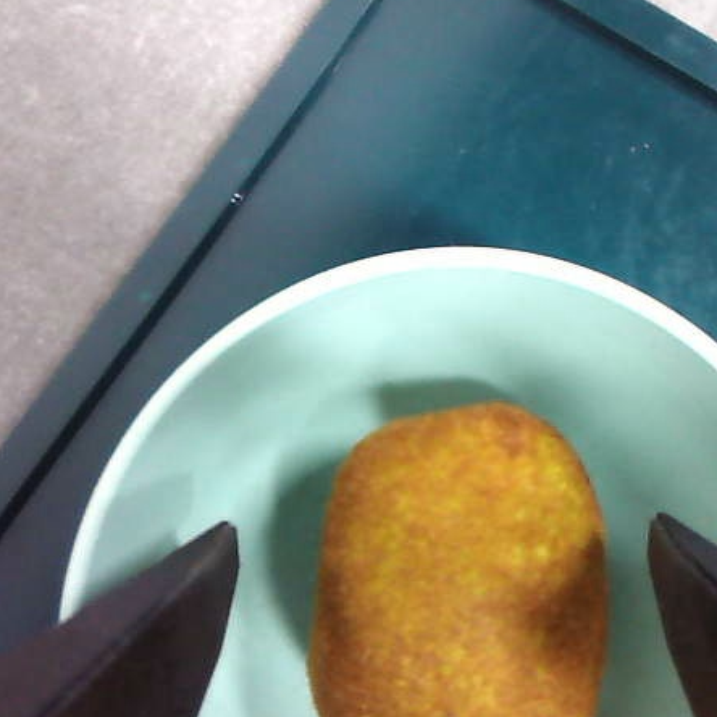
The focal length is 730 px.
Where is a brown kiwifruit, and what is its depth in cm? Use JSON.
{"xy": [461, 578], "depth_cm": 12.0}
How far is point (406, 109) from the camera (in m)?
0.19
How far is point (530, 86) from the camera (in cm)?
18.9
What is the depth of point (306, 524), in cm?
16.3
